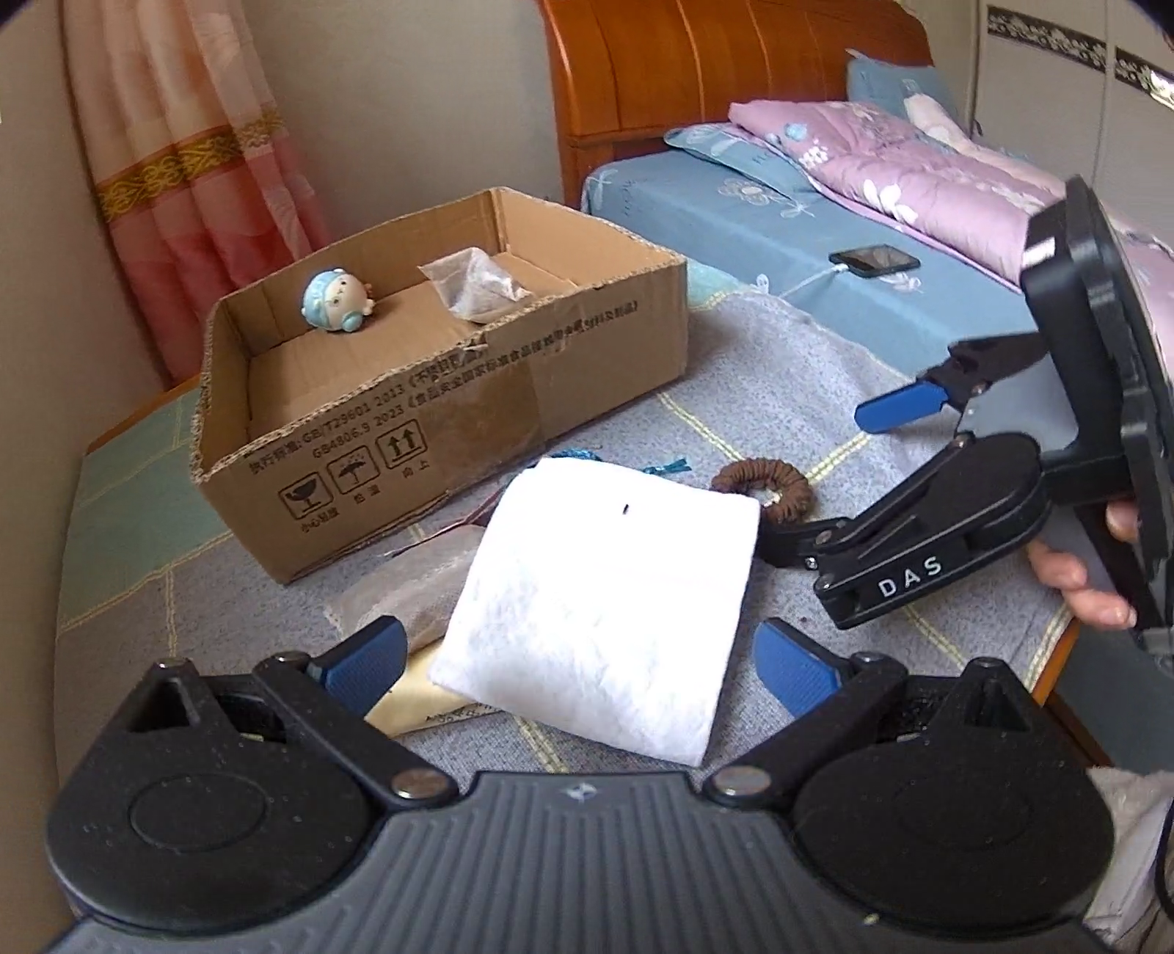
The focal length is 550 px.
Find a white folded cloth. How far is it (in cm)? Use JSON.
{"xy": [607, 607], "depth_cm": 18.5}
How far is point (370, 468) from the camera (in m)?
0.22
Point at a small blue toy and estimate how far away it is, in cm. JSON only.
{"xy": [334, 300], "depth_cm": 34.8}
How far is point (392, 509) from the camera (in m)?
0.24
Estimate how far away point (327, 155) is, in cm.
90.2
